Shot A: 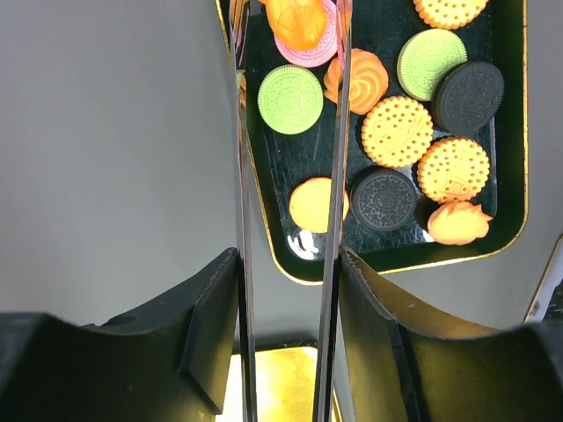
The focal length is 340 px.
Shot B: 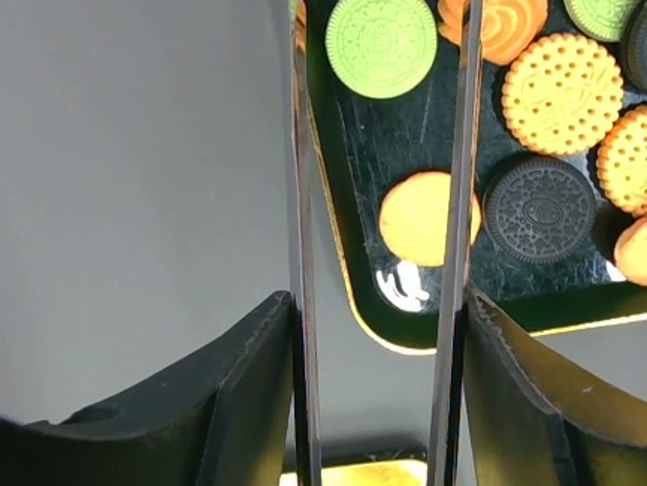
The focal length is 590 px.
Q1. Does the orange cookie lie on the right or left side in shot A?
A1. Right

